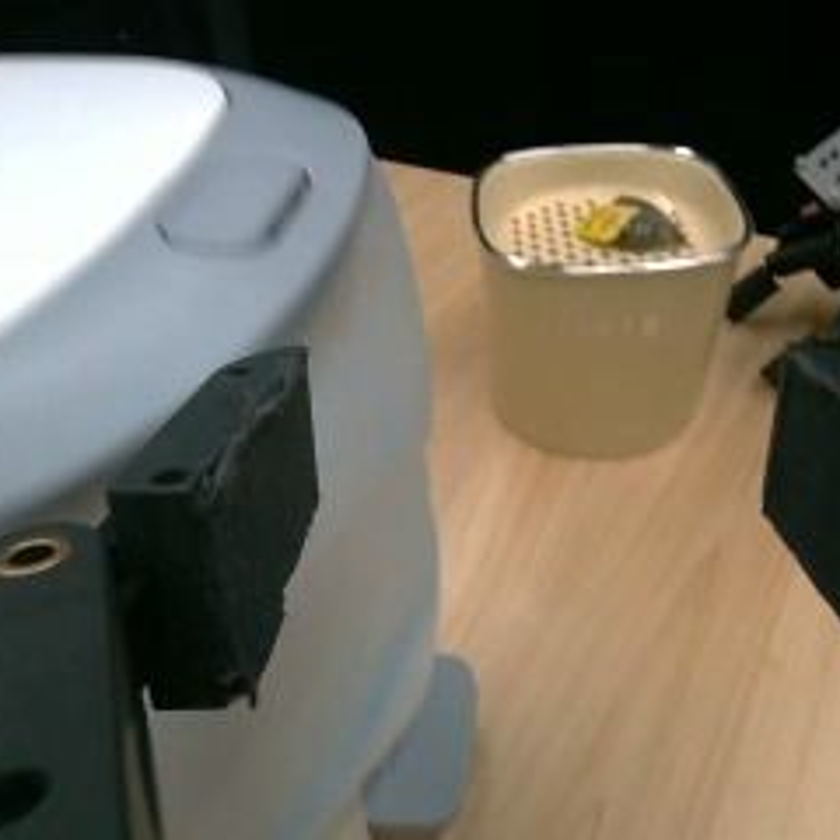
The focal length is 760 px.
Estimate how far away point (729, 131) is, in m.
1.062
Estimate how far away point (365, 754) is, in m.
0.210
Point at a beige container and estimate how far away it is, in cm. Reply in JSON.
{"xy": [603, 313], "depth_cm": 37.0}
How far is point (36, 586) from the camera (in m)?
0.065
